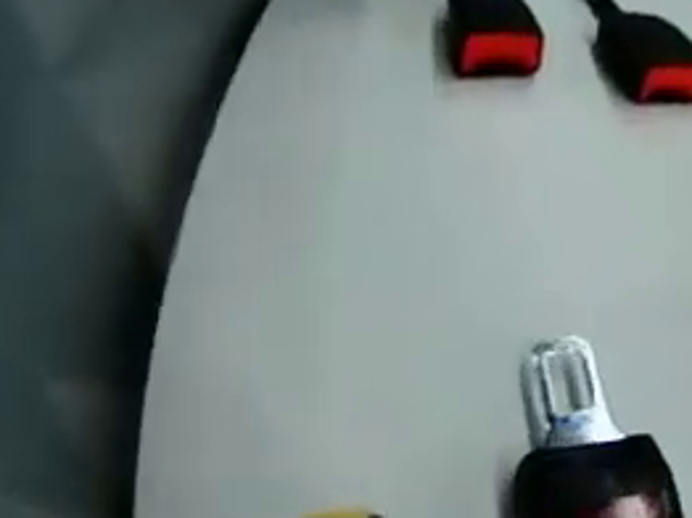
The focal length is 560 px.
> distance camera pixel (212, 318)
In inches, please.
Its depth is about 8.9 inches.
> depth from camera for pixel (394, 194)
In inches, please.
That's 9.9 inches.
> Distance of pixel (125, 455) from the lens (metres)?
The camera is 0.220 metres from pixel (125, 455).
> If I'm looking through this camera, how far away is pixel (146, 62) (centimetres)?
Around 28.9 centimetres.
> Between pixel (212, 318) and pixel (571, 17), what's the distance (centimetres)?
I'd say 29.5 centimetres.
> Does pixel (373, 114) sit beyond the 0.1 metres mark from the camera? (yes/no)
yes
